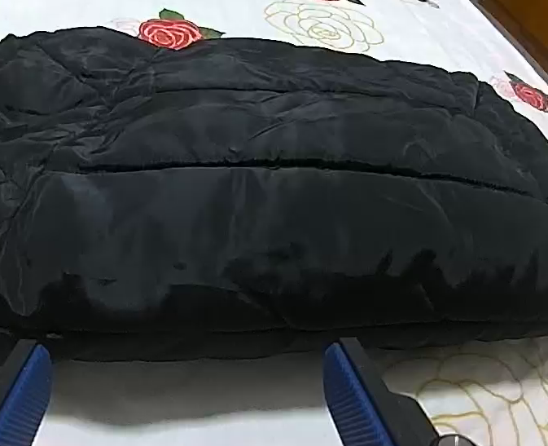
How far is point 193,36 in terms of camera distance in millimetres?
592

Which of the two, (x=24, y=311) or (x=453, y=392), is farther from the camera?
(x=453, y=392)

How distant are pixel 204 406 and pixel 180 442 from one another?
0.023m

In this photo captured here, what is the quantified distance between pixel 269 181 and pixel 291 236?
0.027 m

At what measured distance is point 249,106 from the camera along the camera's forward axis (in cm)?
26.4

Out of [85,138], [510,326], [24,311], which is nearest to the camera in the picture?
[24,311]

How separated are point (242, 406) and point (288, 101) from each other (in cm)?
16.6

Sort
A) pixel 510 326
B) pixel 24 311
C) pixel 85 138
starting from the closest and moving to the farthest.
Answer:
1. pixel 24 311
2. pixel 85 138
3. pixel 510 326

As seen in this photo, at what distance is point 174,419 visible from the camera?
0.231 metres

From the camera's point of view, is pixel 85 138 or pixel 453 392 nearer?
pixel 85 138

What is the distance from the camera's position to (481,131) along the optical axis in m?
0.312

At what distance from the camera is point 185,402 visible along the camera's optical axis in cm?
23.8

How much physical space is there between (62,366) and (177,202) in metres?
0.107

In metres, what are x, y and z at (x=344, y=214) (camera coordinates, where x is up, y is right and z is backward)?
(0.004, 0.032, -0.224)

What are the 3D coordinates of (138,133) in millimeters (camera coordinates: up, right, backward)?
(44, -66, -235)

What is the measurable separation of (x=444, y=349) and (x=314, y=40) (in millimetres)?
498

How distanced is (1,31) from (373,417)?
0.606m

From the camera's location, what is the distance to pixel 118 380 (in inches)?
9.27

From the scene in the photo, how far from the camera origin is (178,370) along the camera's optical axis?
24.8 centimetres

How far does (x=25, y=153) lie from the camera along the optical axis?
22.2cm

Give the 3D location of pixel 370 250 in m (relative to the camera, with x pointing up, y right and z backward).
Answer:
(-0.012, 0.043, -0.222)

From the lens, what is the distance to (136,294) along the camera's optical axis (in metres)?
0.192

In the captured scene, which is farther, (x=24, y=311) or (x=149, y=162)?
(x=149, y=162)
